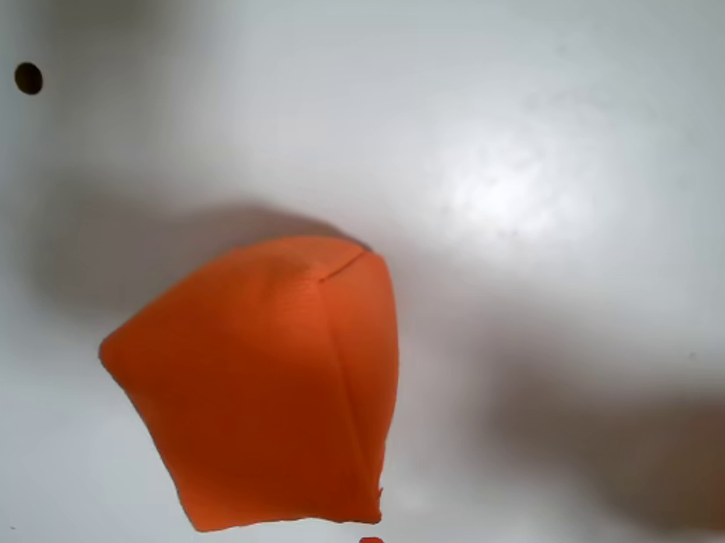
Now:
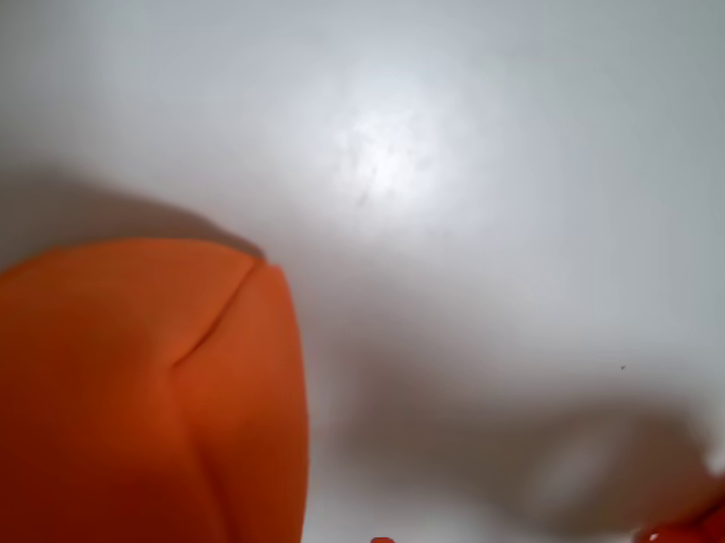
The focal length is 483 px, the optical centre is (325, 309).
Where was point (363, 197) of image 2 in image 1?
[445, 205]
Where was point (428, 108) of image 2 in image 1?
[491, 138]
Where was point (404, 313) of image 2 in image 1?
[481, 296]
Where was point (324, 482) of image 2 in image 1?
[419, 442]
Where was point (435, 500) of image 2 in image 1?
[519, 472]
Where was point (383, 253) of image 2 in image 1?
[462, 247]
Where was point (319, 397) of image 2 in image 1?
[413, 364]
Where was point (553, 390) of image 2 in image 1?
[624, 371]
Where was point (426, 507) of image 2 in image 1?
[511, 478]
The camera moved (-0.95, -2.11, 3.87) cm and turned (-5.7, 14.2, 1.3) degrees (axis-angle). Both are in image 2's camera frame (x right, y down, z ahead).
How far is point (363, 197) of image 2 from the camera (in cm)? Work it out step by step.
Same point in image 1: (445, 205)
Lens distortion: small
Corrected for the turn = (445, 205) rotated by (5.7, -14.2, -1.3) degrees = (321, 156)
Shift in x = 321 - 363 = -42 px
Pixels from centre = 321 - 325 = -4 px
Depth = (focal length * move right - pixels from centre * move ahead) / shift = (483 * (-0.95) - (-4) * 3.87) / (-42) = (-458.85 - (-15.48)) / (-42) = -443.37 / (-42) = 10.6 cm
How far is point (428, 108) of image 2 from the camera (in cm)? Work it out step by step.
Same point in image 1: (491, 138)
Lens distortion: small
Corrected for the turn = (491, 138) rotated by (5.7, -14.2, -1.3) degrees = (365, 90)
Shift in x = 365 - 428 = -63 px
Pixels from centre = 365 - 325 = 40 px
Depth = (focal length * move right - pixels from centre * move ahead) / shift = (483 * (-0.95) - 40 * 3.87) / (-63) = (-458.85 - 154.8) / (-63) = -613.65 / (-63) = 9.7 cm
